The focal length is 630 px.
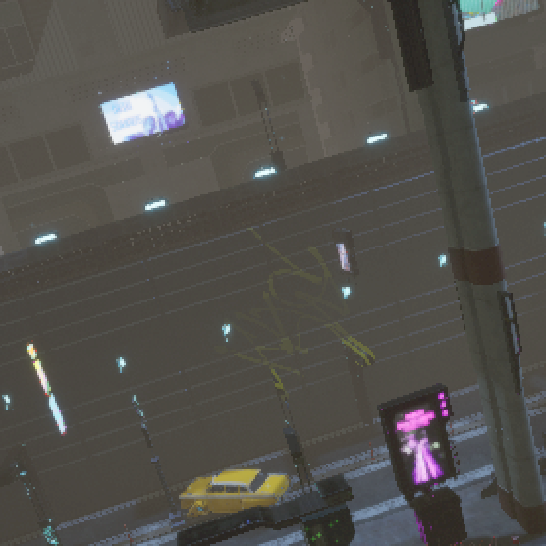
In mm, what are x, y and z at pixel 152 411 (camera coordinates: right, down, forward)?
(-6346, 7382, 32078)

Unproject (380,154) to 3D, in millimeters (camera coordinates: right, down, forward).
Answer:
(5463, -5833, 33618)

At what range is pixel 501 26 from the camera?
151 feet

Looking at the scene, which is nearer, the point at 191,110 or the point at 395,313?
the point at 395,313

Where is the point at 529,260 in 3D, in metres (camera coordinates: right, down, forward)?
(13.89, -0.45, 34.90)

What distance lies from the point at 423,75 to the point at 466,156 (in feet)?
8.84

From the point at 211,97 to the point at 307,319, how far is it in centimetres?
2048

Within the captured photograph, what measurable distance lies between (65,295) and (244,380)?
9.99m

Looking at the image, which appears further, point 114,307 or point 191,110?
point 191,110

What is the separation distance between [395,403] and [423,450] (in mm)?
2015

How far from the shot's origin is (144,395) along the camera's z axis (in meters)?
31.9

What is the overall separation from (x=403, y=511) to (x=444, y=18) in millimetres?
17579

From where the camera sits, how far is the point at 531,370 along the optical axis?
3492cm

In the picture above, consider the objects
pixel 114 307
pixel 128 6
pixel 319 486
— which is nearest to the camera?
pixel 319 486

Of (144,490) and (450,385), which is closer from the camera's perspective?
(144,490)

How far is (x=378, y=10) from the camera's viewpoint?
36107 mm

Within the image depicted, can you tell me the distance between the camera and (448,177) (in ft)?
66.6

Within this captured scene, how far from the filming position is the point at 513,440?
803 inches

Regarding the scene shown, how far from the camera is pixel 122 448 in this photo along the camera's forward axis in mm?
31976

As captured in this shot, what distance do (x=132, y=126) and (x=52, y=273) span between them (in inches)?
677

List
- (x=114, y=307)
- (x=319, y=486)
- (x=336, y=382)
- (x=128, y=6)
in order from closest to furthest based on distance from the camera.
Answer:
(x=319, y=486), (x=114, y=307), (x=336, y=382), (x=128, y=6)

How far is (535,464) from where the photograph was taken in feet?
67.1

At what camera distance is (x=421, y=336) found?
34235mm
